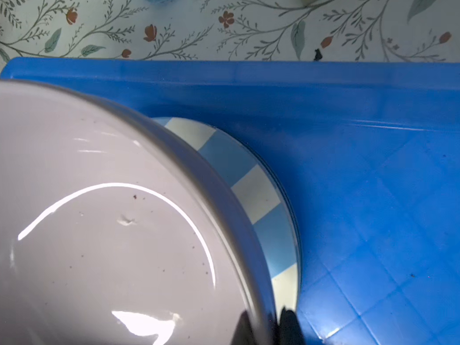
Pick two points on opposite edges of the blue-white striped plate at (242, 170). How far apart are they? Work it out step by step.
True span ≈ 12.3 cm
Edge pixels: (195, 121), (298, 282)
Span in pixels = √((298 − 195)² + (282 − 121)²) = 191 px
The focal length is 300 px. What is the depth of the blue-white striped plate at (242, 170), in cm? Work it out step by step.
Distance = focal length × true span / span in pixels = 300 × 12.3 / 191 = 19.3 cm
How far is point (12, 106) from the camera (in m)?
0.086
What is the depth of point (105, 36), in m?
0.306
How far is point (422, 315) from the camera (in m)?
0.208
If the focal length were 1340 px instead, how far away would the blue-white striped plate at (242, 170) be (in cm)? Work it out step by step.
Distance = focal length × true span / span in pixels = 1340 × 12.3 / 191 = 86.3 cm
